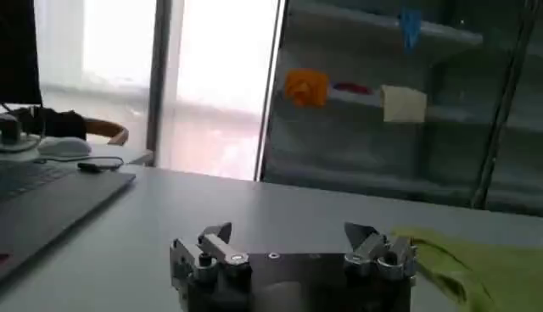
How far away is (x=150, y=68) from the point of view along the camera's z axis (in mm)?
1729

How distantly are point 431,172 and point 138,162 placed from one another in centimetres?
146.0

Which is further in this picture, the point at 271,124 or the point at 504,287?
the point at 271,124

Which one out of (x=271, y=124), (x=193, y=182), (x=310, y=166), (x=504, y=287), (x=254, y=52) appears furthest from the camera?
(x=254, y=52)

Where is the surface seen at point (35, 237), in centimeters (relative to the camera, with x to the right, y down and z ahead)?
(-24.1, 8.0, 28.2)

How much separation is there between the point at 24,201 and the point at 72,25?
5.915 ft

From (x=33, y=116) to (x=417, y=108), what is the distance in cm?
185.6

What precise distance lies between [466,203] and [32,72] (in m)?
1.699

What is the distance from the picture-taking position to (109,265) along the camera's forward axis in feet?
0.922

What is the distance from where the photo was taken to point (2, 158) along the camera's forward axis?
0.566 metres

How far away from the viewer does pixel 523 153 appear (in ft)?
5.218

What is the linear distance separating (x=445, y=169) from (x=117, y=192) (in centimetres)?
148.4

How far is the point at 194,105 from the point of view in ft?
5.770

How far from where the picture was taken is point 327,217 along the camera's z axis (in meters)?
0.514

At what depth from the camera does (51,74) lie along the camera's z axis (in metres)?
1.715

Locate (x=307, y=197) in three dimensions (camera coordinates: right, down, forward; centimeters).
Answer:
(7.8, 8.4, 62.3)

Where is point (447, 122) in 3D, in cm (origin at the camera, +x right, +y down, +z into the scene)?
(89.1, -18.8, 141.5)

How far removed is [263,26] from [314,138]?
74.7 cm

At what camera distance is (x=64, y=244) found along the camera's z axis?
30.6cm

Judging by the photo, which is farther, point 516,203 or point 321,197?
point 516,203

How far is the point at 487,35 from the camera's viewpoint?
1284mm

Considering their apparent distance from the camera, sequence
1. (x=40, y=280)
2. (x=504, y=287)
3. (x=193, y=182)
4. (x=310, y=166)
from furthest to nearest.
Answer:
(x=310, y=166)
(x=193, y=182)
(x=504, y=287)
(x=40, y=280)

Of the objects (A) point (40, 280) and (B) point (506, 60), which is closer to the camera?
(A) point (40, 280)
